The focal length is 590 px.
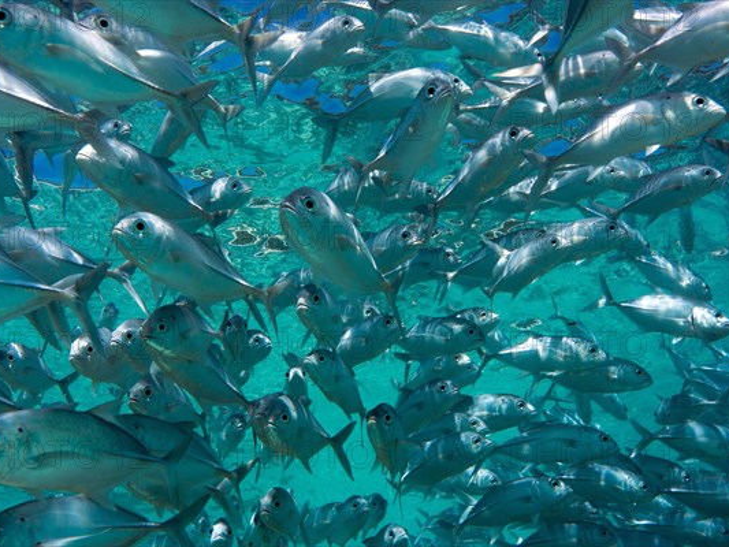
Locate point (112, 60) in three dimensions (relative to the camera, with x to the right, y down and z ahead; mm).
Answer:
(-1569, -1327, 3667)

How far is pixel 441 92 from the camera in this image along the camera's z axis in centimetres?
428

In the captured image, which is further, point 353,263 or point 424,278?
point 424,278

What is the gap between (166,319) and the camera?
13.7 ft

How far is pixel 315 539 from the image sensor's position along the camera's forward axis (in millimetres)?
6932

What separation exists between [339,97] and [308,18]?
2.58 m

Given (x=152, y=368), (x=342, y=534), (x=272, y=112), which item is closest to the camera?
(x=152, y=368)

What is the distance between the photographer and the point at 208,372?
14.9 ft

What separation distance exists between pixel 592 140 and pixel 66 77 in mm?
3723

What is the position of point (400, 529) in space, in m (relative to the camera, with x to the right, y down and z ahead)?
(0.44, 3.19, 7.28)

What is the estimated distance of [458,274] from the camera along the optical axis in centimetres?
690

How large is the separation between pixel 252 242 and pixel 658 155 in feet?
31.0

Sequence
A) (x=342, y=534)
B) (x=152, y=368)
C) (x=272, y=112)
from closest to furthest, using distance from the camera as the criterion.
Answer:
(x=152, y=368) → (x=342, y=534) → (x=272, y=112)

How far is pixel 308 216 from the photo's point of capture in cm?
392

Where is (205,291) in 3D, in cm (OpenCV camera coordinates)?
(-111, 13, 412)

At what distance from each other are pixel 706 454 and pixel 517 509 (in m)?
2.80

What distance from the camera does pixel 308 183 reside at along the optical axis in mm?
13178

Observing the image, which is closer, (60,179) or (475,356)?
(60,179)

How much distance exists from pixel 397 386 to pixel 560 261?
8.80 ft

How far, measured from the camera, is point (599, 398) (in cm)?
975

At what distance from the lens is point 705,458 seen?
24.2 feet

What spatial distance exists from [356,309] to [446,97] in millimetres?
3946
